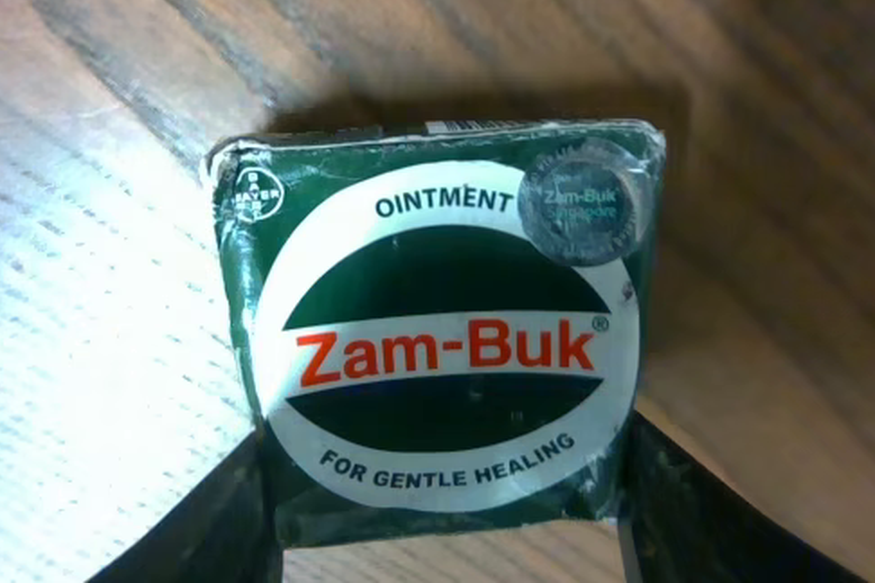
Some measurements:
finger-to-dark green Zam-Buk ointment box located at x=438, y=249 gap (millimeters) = 39
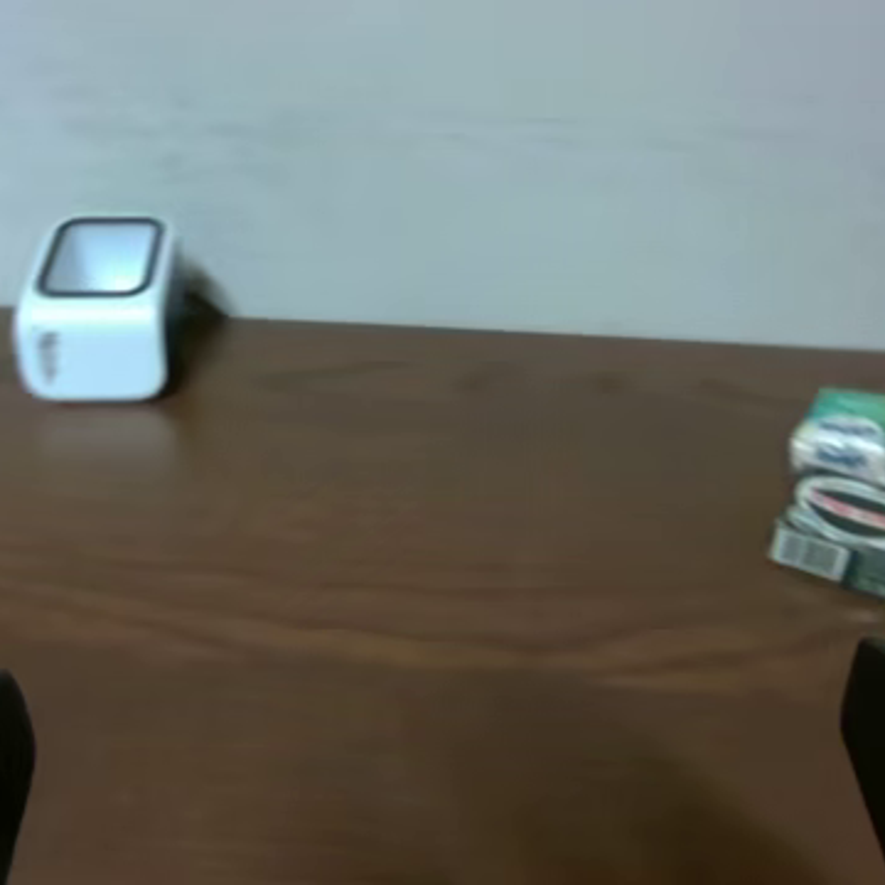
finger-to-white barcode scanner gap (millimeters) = 436
